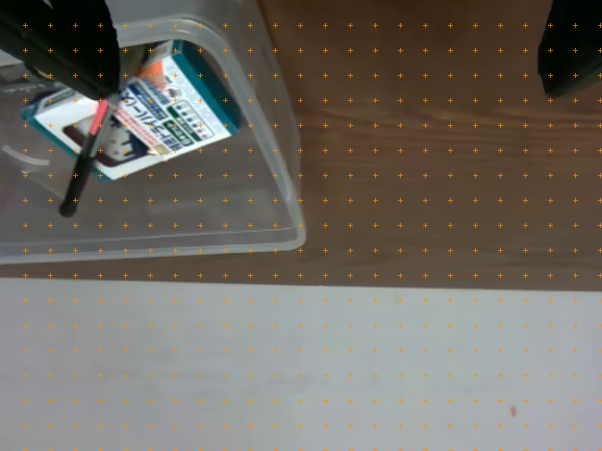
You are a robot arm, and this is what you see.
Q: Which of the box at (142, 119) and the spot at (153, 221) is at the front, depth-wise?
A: The box at (142, 119).
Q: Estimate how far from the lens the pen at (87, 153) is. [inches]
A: About 12.2 inches.
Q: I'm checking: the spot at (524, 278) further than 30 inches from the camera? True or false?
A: False.
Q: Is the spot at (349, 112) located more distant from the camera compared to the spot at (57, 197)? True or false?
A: False.
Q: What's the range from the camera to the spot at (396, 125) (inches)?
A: About 13.0 inches.
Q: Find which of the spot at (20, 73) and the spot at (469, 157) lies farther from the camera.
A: The spot at (469, 157).
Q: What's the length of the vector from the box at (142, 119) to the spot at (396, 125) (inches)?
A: About 7.7 inches.
